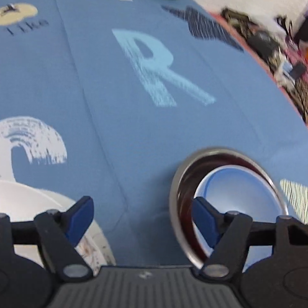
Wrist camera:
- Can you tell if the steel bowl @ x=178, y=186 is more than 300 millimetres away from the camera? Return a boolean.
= False
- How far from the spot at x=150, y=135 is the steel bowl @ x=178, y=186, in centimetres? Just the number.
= 9.8
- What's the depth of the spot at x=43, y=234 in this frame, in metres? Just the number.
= 0.078
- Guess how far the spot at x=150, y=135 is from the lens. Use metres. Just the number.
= 0.289
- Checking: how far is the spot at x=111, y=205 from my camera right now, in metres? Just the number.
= 0.226
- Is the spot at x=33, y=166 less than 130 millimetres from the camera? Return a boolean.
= False
